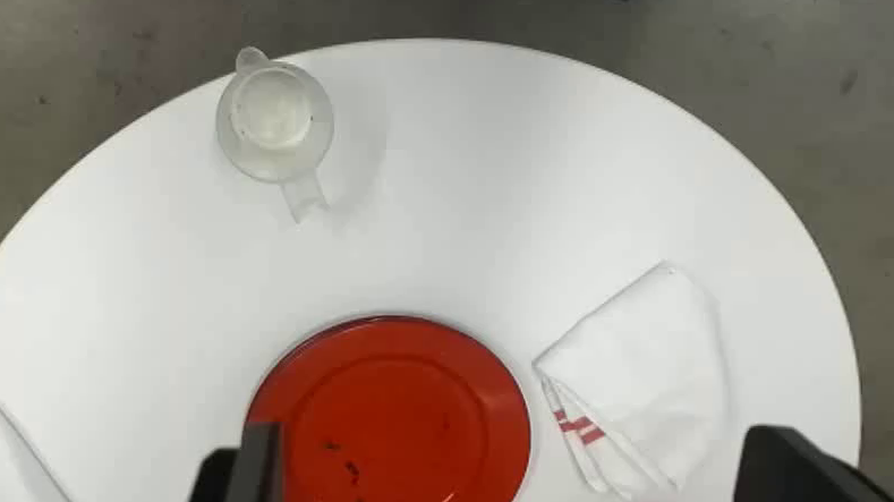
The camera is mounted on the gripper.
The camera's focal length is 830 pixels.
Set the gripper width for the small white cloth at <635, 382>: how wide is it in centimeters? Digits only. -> 16.7
